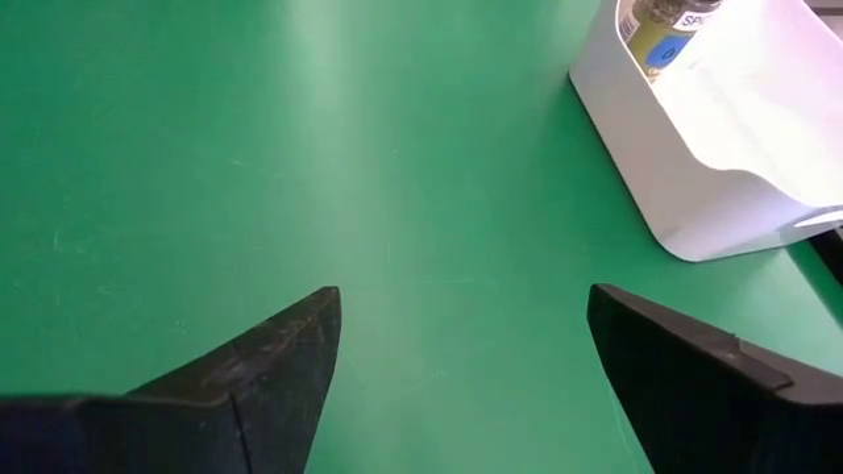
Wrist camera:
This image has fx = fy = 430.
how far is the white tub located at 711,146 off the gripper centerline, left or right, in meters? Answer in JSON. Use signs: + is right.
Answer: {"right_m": 0.212}
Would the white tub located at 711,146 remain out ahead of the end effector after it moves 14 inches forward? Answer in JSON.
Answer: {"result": false}
